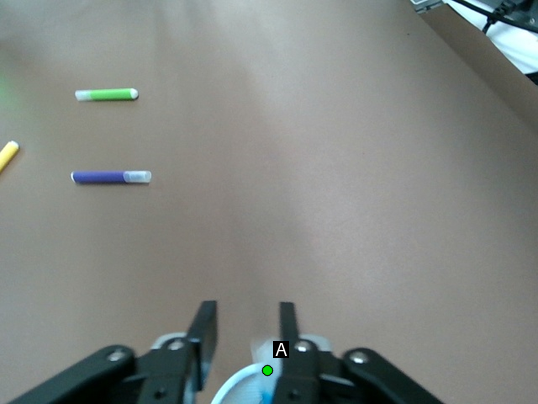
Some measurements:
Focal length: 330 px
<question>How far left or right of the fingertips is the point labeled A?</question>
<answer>0.9cm to the right</answer>
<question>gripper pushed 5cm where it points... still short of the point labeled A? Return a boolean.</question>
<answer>False</answer>
